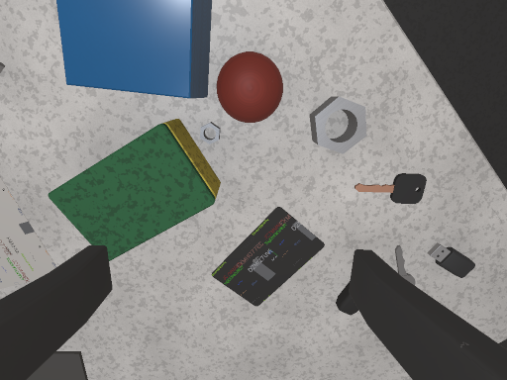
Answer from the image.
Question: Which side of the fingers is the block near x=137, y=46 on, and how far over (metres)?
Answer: 0.043 to the left

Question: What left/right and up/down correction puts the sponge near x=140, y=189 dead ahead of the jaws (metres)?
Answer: 0.059 to the left; 0.009 up

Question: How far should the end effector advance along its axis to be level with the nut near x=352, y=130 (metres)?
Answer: 0.100

